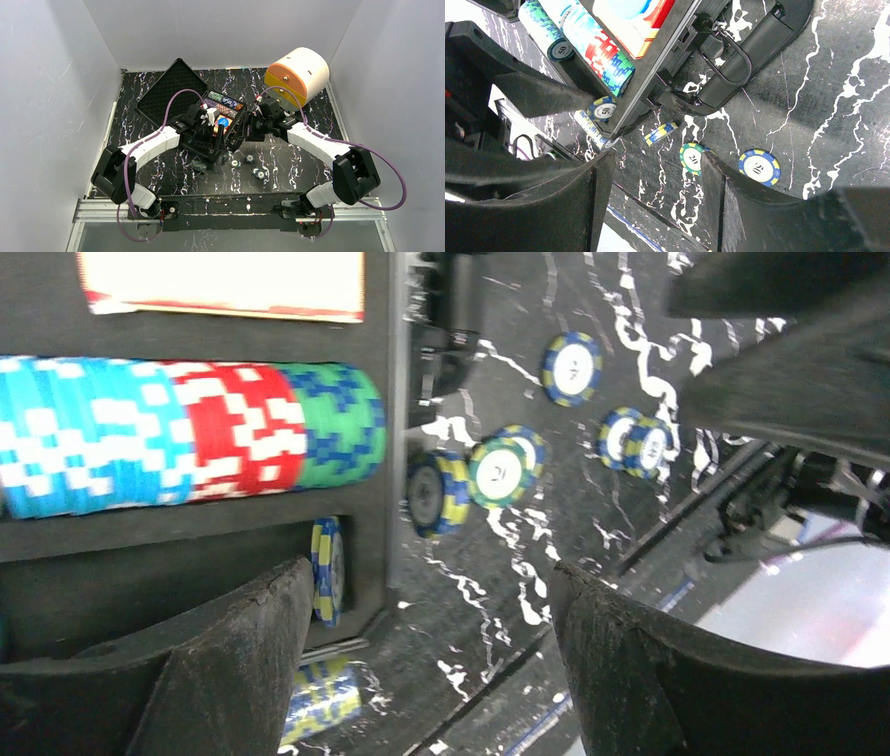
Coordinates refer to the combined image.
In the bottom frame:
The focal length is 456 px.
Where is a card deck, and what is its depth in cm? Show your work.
Pixel: (220, 281)
Endpoints: (82, 287), (363, 287)
Span in pixels = 363 - 82 = 281 px
Actual span ≈ 6.7 cm
Distance = focal length * actual span / span in pixels = 456 * 6.7 / 281 = 10.9 cm
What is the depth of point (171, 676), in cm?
6.9
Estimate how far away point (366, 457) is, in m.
0.141
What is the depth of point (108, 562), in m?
0.147
